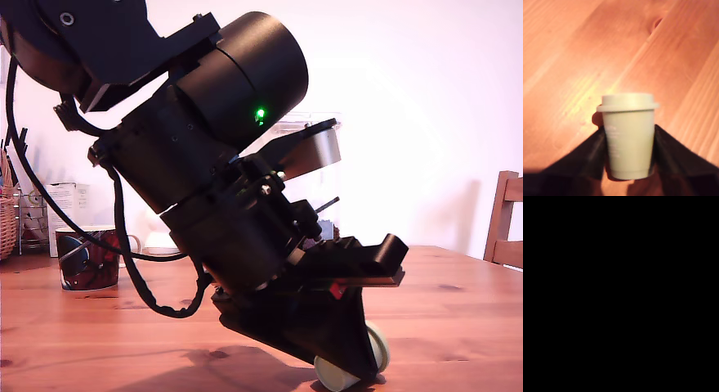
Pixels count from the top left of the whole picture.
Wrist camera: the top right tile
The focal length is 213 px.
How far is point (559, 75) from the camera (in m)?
0.14
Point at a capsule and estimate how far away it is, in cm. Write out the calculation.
Location: (628, 134)
Endpoints: (627, 93), (627, 179)
Size in the image = 179 - 93 = 86 px
True size ≈ 4.4 cm
Distance from the camera = focal length × true size / size in the image = 213 × 4.4 / 86 = 10.9 cm
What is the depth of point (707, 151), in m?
0.14
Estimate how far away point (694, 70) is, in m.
0.16
